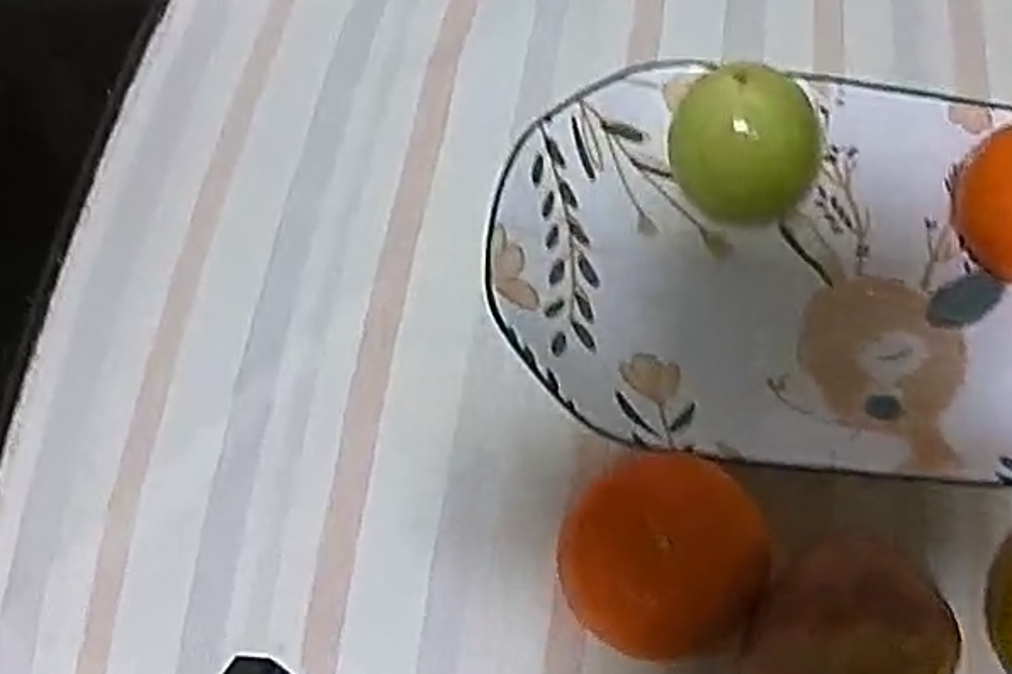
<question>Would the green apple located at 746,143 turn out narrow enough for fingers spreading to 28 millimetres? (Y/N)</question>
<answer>N.</answer>
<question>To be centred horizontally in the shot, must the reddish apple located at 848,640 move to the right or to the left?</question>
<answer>Left.</answer>
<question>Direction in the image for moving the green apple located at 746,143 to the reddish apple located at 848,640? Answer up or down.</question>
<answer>Down.</answer>
